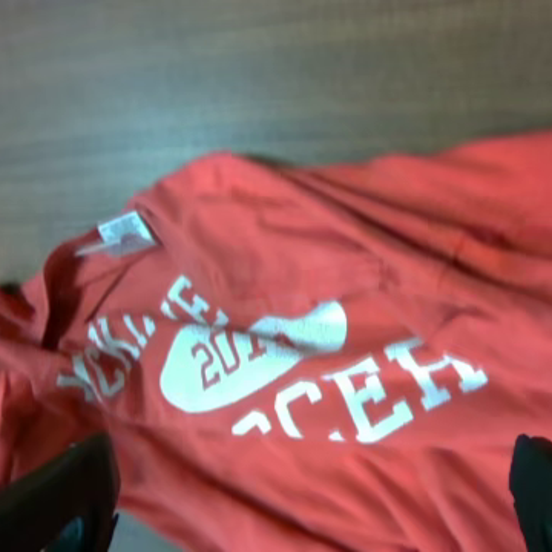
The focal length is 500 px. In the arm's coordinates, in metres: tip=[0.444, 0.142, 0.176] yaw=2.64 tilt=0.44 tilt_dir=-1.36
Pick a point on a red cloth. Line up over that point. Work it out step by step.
Red cloth: pixel (399, 308)
Where the gripper would land: (427, 308)
Error right in the picture ≈ -0.017 m
Error up in the picture ≈ -0.001 m
Picture right, in the arm's axes = (cos(yaw), sin(yaw)) = (cos(2.64), sin(2.64)) = (-0.877, 0.481)
Picture up, in the arm's axes = (-sin(yaw), cos(yaw)) = (-0.481, -0.877)
Move = error right * picture right + error up * picture up = -0.017 * (-0.877, 0.481) + (-0.001) * (-0.481, -0.877) = (0.015, -0.007) m
Target = tip + move = (0.444, 0.142) + (0.015, -0.007) = (0.459, 0.135) m
Length of the move = sqrt(0.015^2 + (-0.007)^2) = 0.017 m
Already lined up (within 0.02 m)? 0.017 < 0.02, so yes
